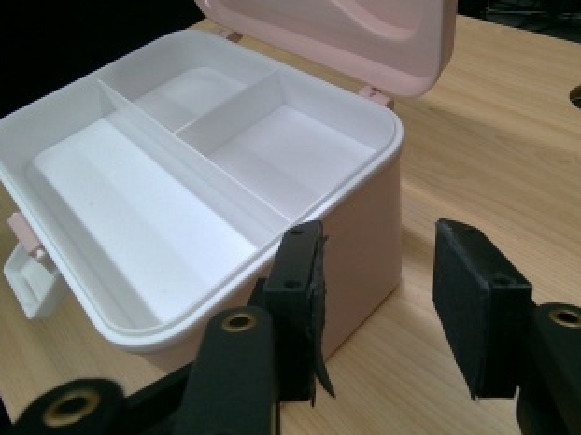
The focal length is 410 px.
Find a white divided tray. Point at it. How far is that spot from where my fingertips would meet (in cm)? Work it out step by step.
Where the fingertips would meet: at (379, 247), depth ≈ 11.2 cm
White divided tray: at (167, 168), depth ≈ 23.9 cm
Forward = object depth − fingertip depth = 23.9 − 11.2 = 12.7 cm
Right of the fingertips ≈ -11.5 cm
Down from the fingertips ≈ -3.9 cm
Distance = √(forward² + right² + down²) = √(12.7² + (-11.5)² + (-3.9)²) = 17.6 cm
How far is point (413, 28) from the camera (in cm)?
18.9
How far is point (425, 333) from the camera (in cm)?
26.5
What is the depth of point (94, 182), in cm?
24.1
